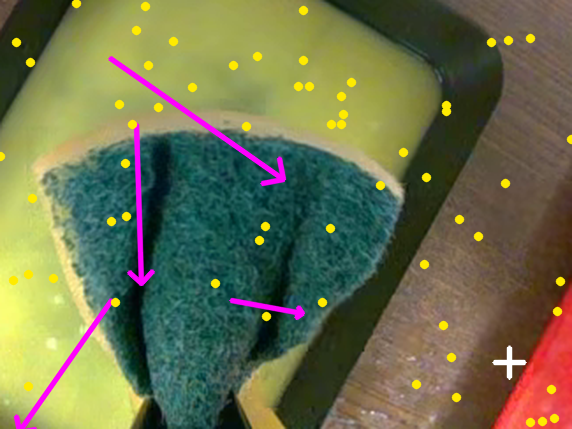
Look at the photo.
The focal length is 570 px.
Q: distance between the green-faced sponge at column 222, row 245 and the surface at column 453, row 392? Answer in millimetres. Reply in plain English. It's about 245 millimetres.
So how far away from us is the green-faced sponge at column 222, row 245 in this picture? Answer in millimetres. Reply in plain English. Estimated at 84 millimetres.
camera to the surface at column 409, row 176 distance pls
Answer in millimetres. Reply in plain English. About 287 millimetres.
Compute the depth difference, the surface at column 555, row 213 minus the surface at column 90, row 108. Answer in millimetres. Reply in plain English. The gap is 60 millimetres.
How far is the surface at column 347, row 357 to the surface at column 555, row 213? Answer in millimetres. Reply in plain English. roughly 133 millimetres
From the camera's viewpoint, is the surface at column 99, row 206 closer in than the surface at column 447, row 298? yes
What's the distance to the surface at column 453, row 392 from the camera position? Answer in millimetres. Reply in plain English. It's about 296 millimetres away.
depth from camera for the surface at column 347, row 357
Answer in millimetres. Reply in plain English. 268 millimetres.
